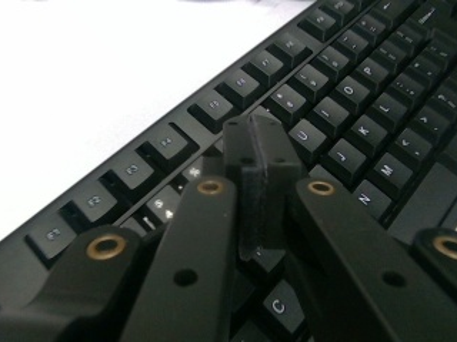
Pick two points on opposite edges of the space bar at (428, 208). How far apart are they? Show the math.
Real size ≈ 1.4 cm
Edges: (412, 197), (441, 217)
Size in pixels = √((441 - 412)² + (217 - 197)²) = 35 px
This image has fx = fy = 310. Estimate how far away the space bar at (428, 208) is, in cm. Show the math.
Depth = focal length · real size / size in pixels = 310 · 1.4 / 35 = 12.4 cm
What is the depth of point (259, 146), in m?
0.094
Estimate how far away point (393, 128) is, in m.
0.145
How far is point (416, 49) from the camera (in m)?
0.171
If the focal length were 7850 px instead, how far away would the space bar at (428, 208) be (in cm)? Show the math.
Depth = focal length · real size / size in pixels = 7850 · 1.4 / 35 = 314.0 cm
